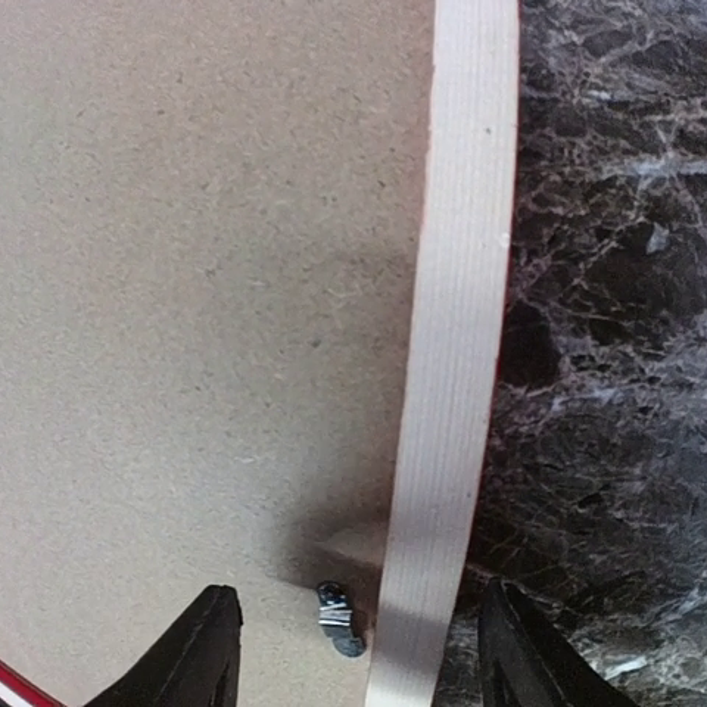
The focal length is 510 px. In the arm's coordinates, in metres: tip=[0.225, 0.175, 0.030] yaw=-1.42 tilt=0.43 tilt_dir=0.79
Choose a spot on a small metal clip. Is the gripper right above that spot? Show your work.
Small metal clip: pixel (336, 614)
Going straight down, the gripper lands at: (376, 577)
Error right in the picture ≈ -0.009 m
Error up in the picture ≈ -0.010 m
Picture right, in the arm's axes = (cos(yaw), sin(yaw)) = (cos(-1.42), sin(-1.42)) = (0.150, -0.989)
Picture up, in the arm's axes = (-sin(yaw), cos(yaw)) = (0.989, 0.150)
Move = error right · picture right + error up · picture up = -0.009 · (0.150, -0.989) + (-0.010) · (0.989, 0.150) = (-0.011, 0.007) m
New position = tip + move = (0.225, 0.175) + (-0.011, 0.007) = (0.214, 0.182) m
Length of the move = √((-0.011)² + 0.007²) = 0.013 m
Lined up (within 0.02 m)? 0.013 < 0.02, so yes
